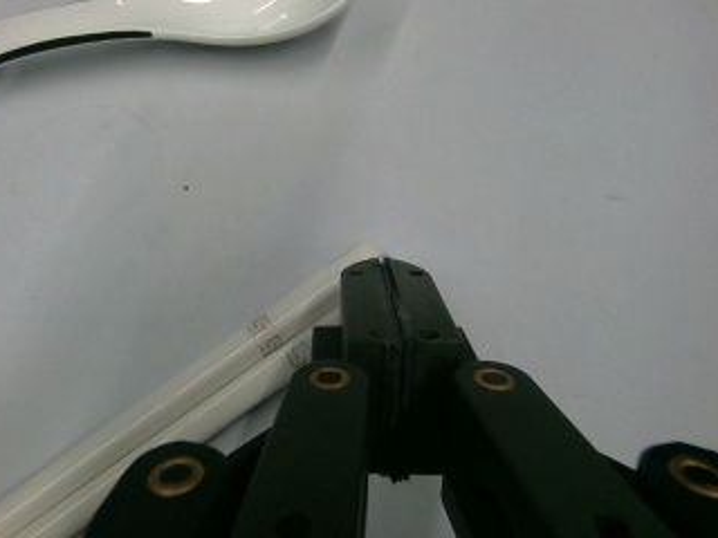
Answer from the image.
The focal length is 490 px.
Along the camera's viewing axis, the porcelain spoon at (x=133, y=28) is 133 mm out.
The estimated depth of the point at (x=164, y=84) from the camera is 141 mm.
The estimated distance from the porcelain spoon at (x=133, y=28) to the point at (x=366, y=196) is 81 mm.
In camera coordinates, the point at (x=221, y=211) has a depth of 126 mm.
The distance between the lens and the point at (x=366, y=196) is 130 mm.
